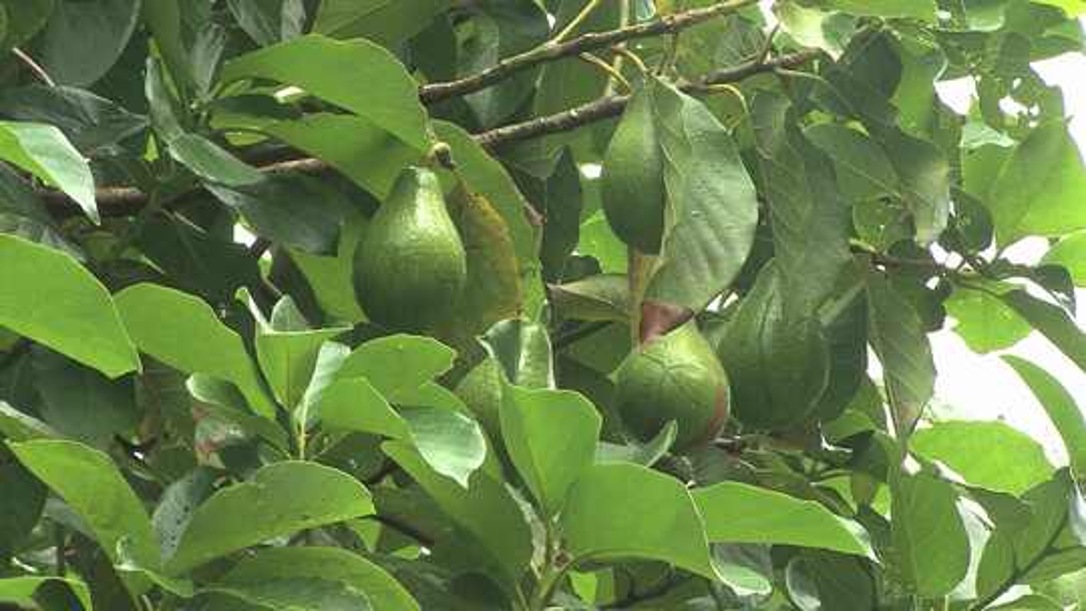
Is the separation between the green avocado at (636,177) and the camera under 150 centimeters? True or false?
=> False.
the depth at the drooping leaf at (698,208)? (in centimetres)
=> 205 centimeters.
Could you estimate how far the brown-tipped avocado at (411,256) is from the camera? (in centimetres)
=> 203 centimeters.
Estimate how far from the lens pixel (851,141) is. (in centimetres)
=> 224 centimeters.
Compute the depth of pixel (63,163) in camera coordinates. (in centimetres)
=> 171 centimeters.
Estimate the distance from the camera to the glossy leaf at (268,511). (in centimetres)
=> 177 centimeters.
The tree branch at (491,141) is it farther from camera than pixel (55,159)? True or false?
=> True.
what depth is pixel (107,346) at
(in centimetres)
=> 174 centimeters.
